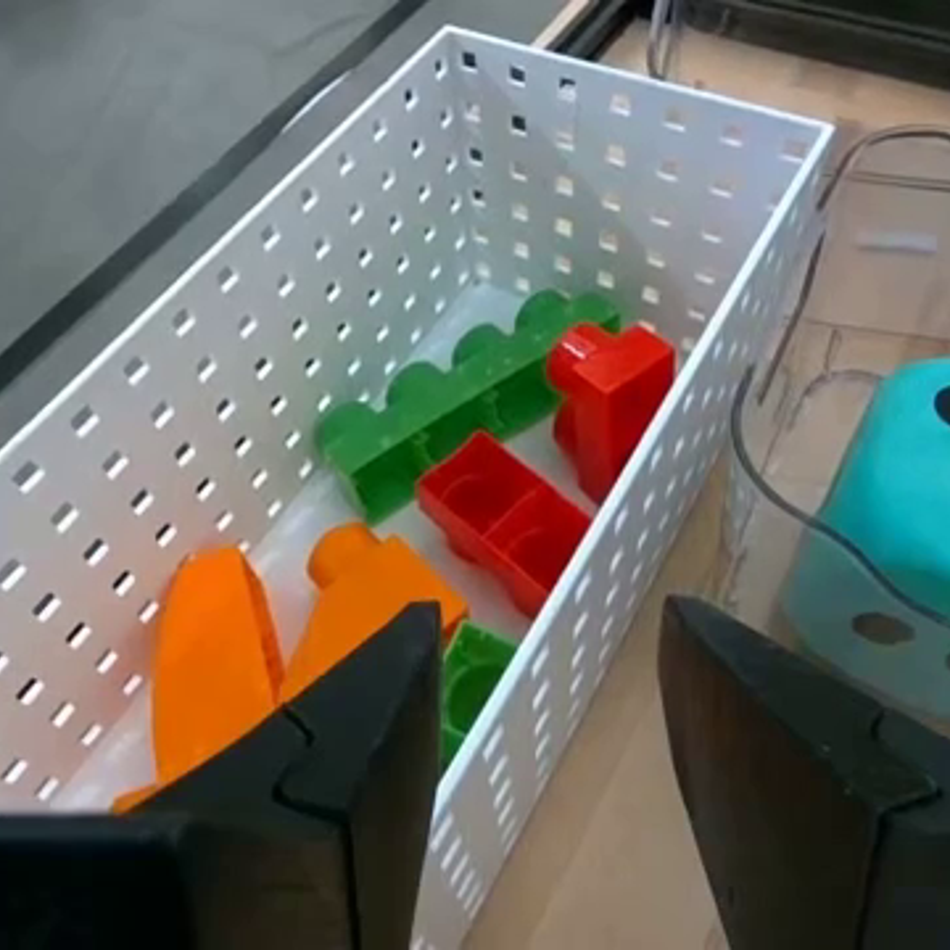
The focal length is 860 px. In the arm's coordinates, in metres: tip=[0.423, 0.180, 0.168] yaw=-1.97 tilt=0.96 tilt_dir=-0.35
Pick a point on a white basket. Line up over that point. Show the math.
White basket: at (157, 529)
Spot straight below the gripper: (557, 887)
Offset right in the picture ≈ -0.121 m
Offset up in the picture ≈ 0.096 m
Picture right, in the arm's axes = (cos(yaw), sin(yaw)) = (cos(-1.97), sin(-1.97)) = (-0.389, -0.921)
Picture up, in the arm's axes = (-sin(yaw), cos(yaw)) = (0.921, -0.389)
Move = offset right * picture right + offset up * picture up = -0.121 * (-0.389, -0.921) + 0.096 * (0.921, -0.389) = (0.135, 0.074) m
New position = tip + move = (0.423, 0.180) + (0.135, 0.074) = (0.558, 0.254) m
Length of the move = sqrt(0.135^2 + 0.074^2) = 0.154 m
Lined up to begin with (within 0.02 m)? 0.154 >= 0.02, so no
